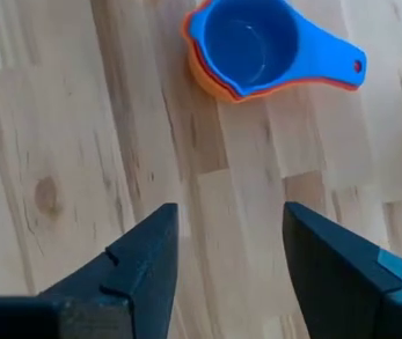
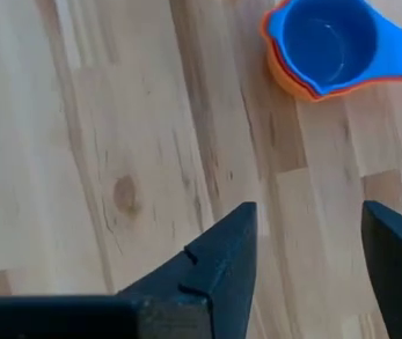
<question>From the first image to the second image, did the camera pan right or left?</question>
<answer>left</answer>
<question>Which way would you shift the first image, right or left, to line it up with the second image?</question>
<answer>right</answer>
